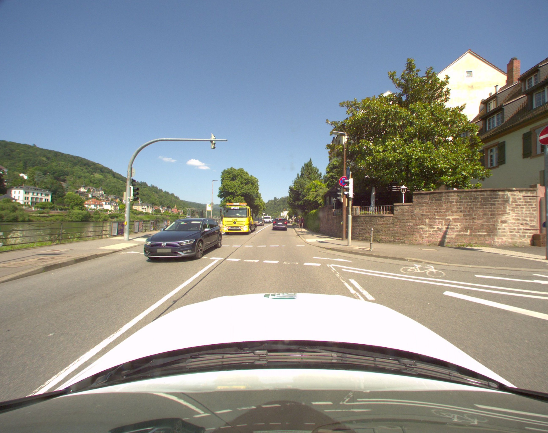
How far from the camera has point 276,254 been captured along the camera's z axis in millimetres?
8100

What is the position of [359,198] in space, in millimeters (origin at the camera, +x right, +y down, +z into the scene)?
(7832, -1610, 19614)

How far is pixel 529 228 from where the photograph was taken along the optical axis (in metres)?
8.44

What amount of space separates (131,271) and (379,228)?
35.3 feet

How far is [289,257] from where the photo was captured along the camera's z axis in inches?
298

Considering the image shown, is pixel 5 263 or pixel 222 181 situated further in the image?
pixel 222 181

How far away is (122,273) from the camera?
5788mm

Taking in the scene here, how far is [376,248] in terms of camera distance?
8.87 meters

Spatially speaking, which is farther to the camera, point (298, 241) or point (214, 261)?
point (298, 241)

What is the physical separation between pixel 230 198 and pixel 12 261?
54896 mm

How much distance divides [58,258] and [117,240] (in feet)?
19.8

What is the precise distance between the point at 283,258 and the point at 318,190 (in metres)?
18.8

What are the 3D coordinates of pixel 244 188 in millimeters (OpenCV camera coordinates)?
(-10145, -8116, 62191)

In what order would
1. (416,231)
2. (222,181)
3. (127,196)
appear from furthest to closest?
(222,181)
(127,196)
(416,231)

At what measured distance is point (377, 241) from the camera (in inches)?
425

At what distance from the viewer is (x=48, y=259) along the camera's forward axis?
693cm

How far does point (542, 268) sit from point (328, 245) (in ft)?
21.3

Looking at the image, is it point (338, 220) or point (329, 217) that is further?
point (329, 217)

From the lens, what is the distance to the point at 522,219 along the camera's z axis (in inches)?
335

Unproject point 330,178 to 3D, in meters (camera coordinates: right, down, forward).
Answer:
(7.10, -4.88, 27.44)

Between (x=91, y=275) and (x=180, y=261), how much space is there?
2329 millimetres

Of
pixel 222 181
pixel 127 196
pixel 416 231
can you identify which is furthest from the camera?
pixel 222 181

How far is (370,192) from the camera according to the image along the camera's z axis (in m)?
16.9
